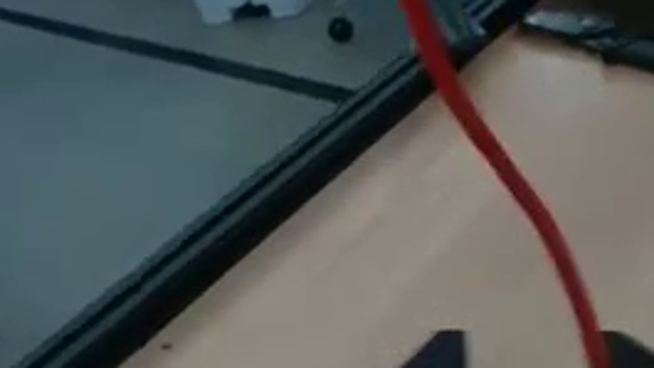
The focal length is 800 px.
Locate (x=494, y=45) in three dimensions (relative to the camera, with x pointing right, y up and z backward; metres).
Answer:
(0.105, 0.086, -0.494)

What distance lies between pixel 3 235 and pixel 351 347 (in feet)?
5.599

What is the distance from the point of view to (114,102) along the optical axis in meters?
2.285

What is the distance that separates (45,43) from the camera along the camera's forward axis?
2729 millimetres

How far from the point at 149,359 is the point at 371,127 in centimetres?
16.7

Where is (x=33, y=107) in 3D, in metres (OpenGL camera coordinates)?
(-0.788, 0.204, -2.363)

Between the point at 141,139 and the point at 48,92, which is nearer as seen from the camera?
the point at 141,139

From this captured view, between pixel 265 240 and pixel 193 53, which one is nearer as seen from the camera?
pixel 265 240

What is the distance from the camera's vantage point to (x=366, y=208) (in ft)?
1.283

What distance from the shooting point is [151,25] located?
2647 mm

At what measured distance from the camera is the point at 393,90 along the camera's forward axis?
44.6 cm

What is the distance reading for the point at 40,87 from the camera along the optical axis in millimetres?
2457

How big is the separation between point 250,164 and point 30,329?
57.3 centimetres

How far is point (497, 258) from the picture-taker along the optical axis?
341 mm

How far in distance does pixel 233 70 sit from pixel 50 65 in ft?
2.080

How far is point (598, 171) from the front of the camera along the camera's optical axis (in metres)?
0.372

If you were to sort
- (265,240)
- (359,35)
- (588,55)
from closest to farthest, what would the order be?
(265,240) → (588,55) → (359,35)

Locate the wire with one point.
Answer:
(524,201)
